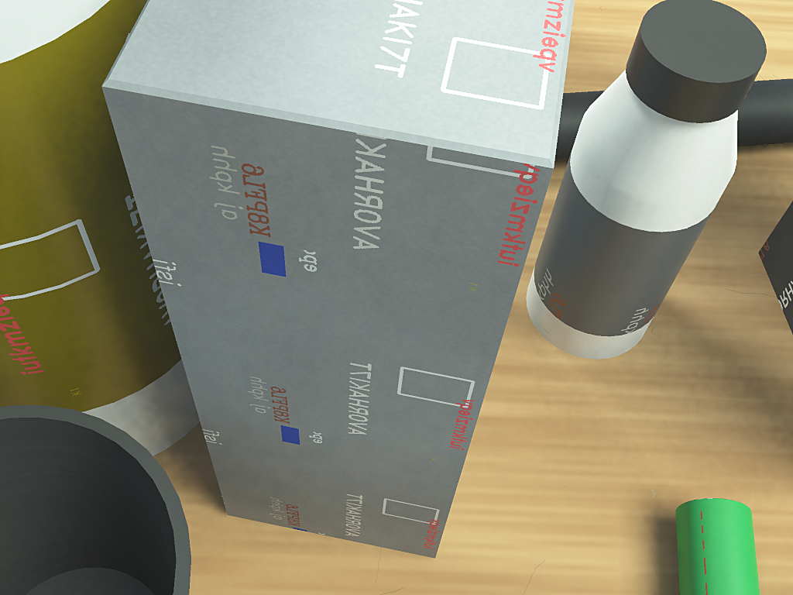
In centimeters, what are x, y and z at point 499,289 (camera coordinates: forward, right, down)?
(14.3, 1.6, -0.1)

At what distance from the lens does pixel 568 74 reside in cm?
37.5

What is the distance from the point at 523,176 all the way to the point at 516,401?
0.18 meters

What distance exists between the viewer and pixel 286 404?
193 mm

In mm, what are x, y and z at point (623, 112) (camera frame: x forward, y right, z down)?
(226, 57, -47)

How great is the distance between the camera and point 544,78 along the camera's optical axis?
126 millimetres

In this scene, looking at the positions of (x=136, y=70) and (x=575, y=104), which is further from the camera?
(x=575, y=104)

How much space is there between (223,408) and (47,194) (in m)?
0.06

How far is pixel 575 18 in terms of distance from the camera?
394 millimetres

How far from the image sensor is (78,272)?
0.628 feet

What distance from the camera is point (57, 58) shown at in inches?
5.91

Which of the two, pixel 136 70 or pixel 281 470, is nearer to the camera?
pixel 136 70

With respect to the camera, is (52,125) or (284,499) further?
(284,499)

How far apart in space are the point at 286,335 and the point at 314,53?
0.195ft

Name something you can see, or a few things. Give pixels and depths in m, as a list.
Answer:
- box (341, 235): 0.139 m

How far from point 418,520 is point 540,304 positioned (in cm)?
9.2

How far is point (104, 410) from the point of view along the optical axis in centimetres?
24.0

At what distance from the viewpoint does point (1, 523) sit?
0.22m
